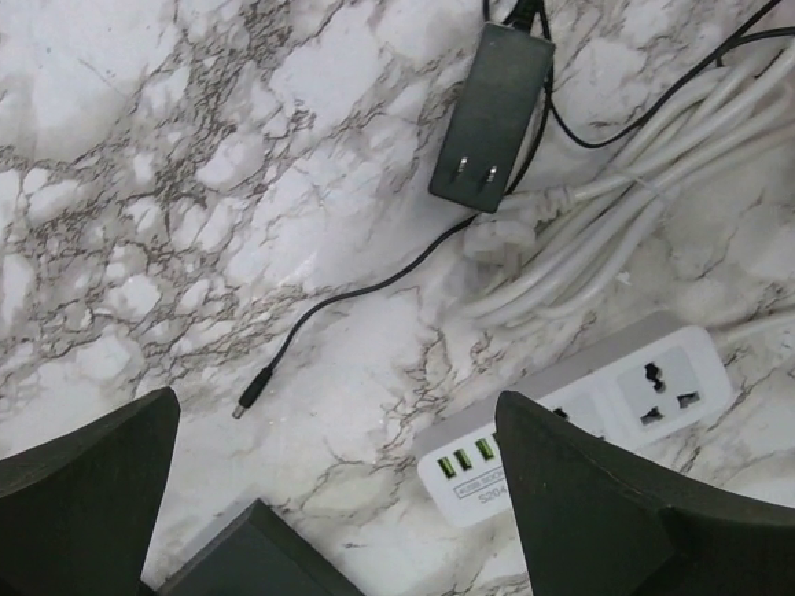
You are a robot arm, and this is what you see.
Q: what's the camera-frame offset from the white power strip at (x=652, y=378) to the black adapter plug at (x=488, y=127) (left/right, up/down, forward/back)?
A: left 0.091 m; up 0.111 m; back 0.036 m
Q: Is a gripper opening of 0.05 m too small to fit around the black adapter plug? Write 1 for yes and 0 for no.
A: 0
